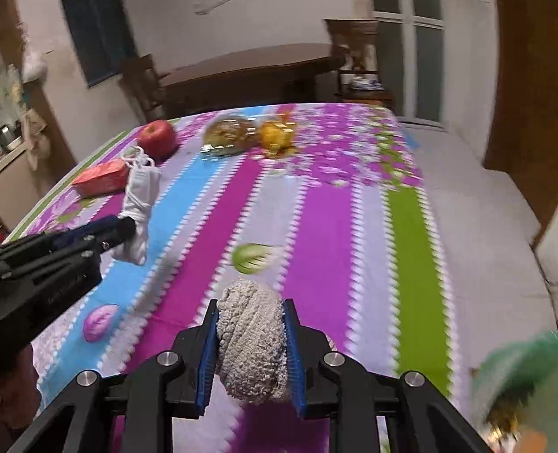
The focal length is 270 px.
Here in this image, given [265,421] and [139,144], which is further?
[139,144]

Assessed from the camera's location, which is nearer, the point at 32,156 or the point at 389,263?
the point at 389,263

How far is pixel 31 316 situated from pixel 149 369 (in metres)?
0.072

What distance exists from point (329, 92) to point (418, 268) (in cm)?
223.0

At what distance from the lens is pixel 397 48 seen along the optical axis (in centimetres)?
179.3

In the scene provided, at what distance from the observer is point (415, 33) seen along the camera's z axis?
64.78 inches

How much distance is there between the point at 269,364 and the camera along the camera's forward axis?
0.307ft

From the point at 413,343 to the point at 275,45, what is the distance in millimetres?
2399

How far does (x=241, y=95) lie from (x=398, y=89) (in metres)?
1.589

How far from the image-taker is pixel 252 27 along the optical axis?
6.043 feet

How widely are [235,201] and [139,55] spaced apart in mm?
2703

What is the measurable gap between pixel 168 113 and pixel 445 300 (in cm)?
242.7

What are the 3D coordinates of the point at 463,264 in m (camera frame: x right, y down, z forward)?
(0.892, 0.167, 1.070)

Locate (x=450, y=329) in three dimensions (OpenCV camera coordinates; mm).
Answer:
(134, 76, 167)

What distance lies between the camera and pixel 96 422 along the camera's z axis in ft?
0.140

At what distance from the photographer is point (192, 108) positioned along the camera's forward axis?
1385mm

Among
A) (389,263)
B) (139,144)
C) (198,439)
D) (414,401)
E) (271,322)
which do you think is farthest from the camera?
(139,144)

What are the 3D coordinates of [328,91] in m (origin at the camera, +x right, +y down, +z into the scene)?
(0.441, -1.140, 2.080)

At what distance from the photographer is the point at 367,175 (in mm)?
331

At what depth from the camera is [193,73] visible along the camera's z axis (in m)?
1.291

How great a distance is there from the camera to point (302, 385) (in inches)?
2.59

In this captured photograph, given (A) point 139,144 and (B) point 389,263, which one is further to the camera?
(A) point 139,144

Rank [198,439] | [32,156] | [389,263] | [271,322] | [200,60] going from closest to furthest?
[271,322] < [198,439] < [389,263] < [32,156] < [200,60]
